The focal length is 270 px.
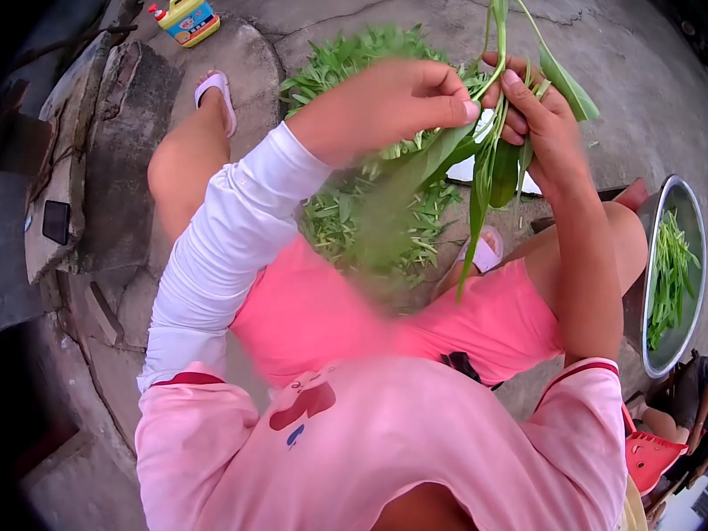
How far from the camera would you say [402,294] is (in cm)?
63.0

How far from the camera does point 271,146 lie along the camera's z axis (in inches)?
5.49

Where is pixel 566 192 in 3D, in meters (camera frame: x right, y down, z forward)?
(0.170, -0.060, 0.162)

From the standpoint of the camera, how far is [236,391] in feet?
0.627

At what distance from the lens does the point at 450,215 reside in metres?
0.605

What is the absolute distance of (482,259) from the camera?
1.812 ft

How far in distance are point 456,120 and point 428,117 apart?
0.024 meters

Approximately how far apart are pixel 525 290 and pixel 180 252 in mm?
376

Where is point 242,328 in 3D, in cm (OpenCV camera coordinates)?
(-13.3, 7.4, 29.7)

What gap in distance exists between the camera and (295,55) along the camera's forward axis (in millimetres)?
560

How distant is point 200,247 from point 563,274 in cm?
33.4

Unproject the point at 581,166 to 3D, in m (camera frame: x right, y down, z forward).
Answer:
(0.172, -0.077, 0.141)

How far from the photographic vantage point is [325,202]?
0.612 meters

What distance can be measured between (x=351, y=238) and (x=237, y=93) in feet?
1.569

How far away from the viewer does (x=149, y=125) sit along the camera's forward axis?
479 millimetres

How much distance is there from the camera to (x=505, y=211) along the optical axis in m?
0.597
